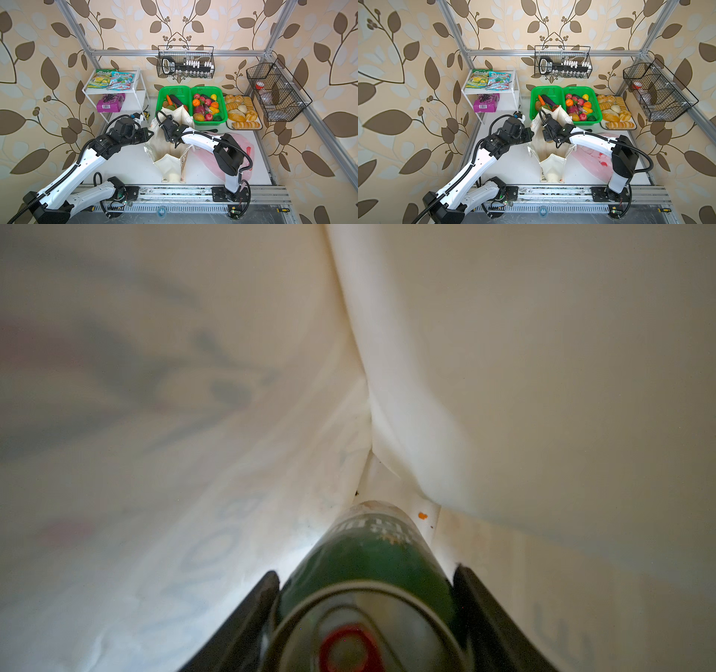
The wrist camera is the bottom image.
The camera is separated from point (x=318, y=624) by 6.4 centimetres.
